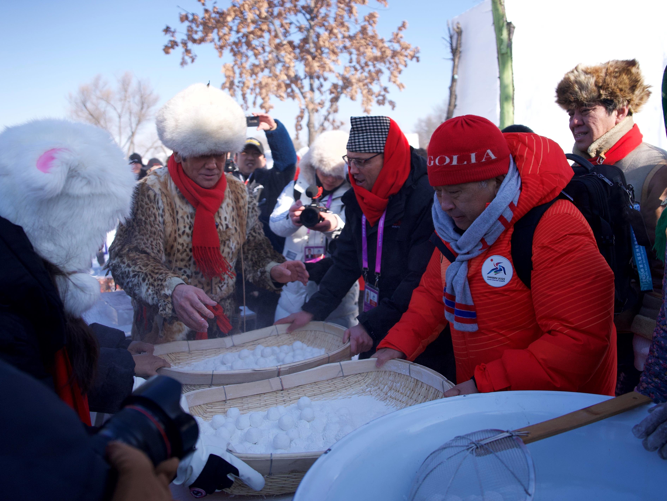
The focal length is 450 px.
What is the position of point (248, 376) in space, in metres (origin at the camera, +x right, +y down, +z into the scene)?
(-0.37, 0.54, 1.90)

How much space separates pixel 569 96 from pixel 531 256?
1561 mm

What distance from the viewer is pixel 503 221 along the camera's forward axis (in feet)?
4.88

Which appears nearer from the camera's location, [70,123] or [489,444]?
[489,444]

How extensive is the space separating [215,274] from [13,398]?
1926mm

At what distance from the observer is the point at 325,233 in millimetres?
3294

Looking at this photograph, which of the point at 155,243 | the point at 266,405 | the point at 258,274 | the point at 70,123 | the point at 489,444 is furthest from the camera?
the point at 258,274

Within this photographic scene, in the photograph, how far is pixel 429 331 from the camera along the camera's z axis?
1.90 m

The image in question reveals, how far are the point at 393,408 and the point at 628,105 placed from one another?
2.12 metres

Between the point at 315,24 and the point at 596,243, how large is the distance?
428 inches

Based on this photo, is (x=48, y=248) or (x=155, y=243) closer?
(x=48, y=248)

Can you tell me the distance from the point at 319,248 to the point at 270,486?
2426mm

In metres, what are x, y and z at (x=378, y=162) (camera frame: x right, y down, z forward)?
(0.23, -0.45, 2.31)

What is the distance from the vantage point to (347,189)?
134 inches

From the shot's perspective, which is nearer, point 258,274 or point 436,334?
point 436,334

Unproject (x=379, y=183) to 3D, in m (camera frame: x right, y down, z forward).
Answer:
(0.23, -0.34, 2.27)

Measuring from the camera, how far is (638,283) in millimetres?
2016

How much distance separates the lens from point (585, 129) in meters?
2.55

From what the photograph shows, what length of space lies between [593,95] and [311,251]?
2.15 metres

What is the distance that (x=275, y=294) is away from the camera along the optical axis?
12.8ft

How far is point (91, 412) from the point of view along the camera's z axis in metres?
1.55

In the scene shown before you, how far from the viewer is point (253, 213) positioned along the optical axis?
2769 millimetres

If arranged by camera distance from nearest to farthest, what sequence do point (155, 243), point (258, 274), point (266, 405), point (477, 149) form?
point (477, 149), point (266, 405), point (155, 243), point (258, 274)
